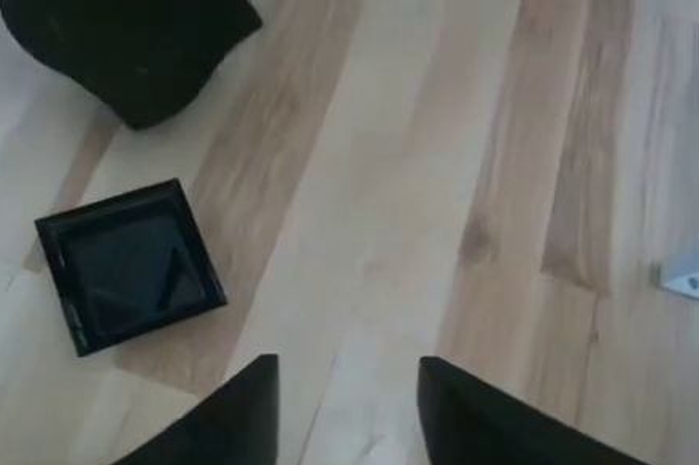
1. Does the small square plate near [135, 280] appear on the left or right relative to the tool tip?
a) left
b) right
a)
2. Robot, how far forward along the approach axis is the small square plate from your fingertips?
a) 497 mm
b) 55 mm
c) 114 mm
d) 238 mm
c)
